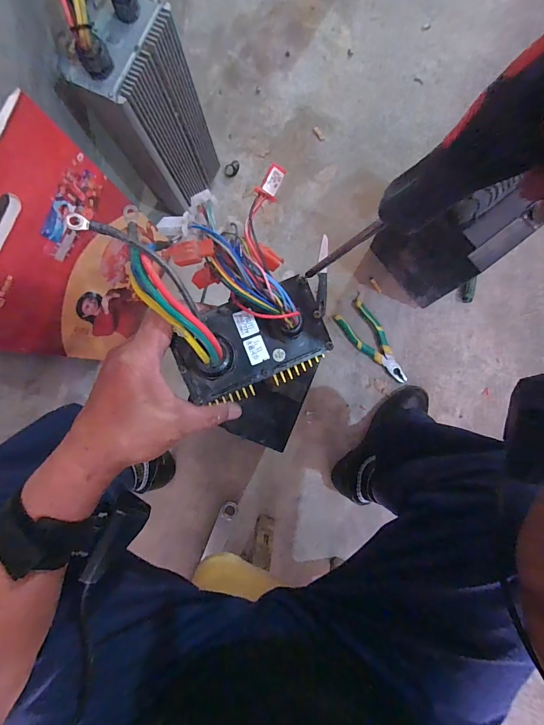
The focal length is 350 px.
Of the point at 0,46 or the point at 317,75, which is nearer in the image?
the point at 0,46

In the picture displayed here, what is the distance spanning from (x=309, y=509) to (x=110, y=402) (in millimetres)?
616

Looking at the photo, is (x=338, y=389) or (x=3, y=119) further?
(x=338, y=389)

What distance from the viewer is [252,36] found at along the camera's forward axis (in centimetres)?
74.8

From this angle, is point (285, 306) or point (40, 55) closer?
point (285, 306)

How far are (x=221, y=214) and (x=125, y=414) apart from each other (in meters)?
0.634

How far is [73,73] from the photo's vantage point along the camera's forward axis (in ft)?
1.388

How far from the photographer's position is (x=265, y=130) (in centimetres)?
75.7

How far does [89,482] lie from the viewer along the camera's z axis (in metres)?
0.249

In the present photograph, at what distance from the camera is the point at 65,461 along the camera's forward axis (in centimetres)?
24.8

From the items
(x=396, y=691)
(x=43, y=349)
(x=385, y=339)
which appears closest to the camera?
(x=396, y=691)

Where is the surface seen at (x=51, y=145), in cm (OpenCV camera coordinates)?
(-25.6, -25.2, 40.4)

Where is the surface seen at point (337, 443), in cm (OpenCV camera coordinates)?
(14.1, 17.4, 75.0)

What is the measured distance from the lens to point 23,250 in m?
0.420

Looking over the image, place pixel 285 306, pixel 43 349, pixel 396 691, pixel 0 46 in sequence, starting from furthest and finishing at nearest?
pixel 43 349, pixel 0 46, pixel 396 691, pixel 285 306

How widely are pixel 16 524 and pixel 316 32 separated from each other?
1.015 meters

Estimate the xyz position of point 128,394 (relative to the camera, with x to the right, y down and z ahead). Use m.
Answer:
(-0.100, 0.022, 0.243)

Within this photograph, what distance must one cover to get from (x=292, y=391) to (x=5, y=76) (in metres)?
0.490

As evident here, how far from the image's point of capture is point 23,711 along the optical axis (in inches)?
11.30

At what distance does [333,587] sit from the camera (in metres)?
0.417

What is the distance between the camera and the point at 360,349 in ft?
2.419

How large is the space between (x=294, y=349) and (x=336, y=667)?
1.149 ft

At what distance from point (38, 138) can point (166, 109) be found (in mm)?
195
